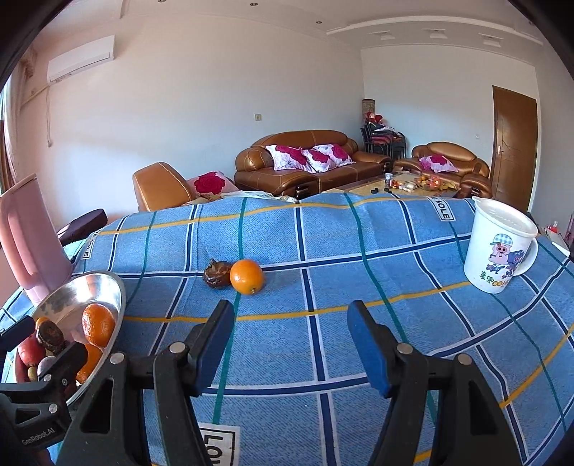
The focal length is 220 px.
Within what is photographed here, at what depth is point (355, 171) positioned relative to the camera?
2.53 meters

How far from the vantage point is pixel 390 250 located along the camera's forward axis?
0.27 metres

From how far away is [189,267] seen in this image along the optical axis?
0.919 ft

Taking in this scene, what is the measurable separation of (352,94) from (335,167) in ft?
7.13

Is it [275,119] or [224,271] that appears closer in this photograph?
[224,271]

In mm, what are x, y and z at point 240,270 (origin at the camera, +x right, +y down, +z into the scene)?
(-53, 25, 232)

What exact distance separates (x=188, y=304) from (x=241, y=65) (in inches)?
117.14

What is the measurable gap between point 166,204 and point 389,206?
3.643 ft

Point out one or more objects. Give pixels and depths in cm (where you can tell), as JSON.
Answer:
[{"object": "shrivelled fruit", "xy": [216, 273], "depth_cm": 24.5}, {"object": "bowl", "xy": [111, 287], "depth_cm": 21.2}, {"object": "kettle", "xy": [31, 240]}, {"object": "orange", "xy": [246, 276], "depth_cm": 22.9}, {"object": "mug", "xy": [499, 246]}]

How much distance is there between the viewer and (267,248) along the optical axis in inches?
11.12

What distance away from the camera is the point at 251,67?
6.883 feet

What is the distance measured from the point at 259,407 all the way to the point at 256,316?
0.316 feet

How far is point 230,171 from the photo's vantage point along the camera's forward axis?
8.247 ft

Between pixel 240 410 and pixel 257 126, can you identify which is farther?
pixel 257 126

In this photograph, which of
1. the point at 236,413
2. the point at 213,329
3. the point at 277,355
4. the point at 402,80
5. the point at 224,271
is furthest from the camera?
the point at 402,80

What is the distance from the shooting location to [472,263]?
8.28 inches

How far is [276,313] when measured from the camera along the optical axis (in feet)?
0.70

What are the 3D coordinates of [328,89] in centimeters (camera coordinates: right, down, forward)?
(65.4, -263.7, 296.0)
